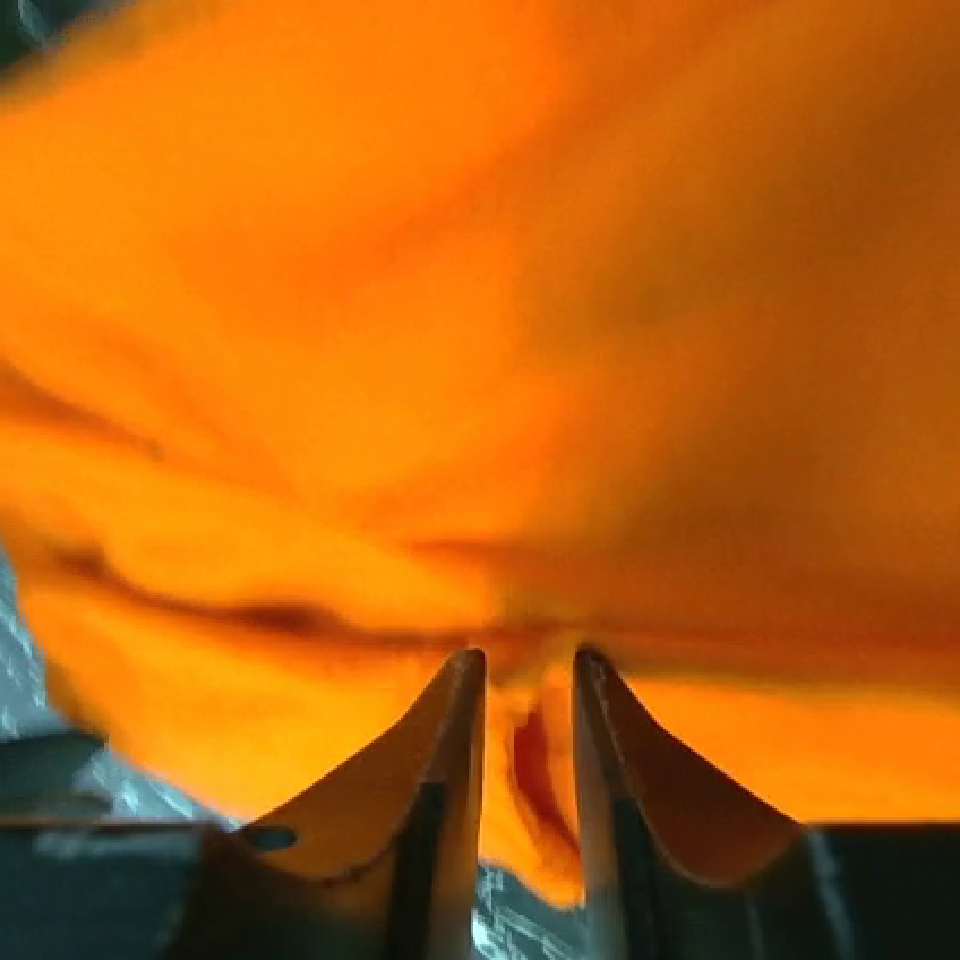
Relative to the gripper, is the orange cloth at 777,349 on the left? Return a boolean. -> false
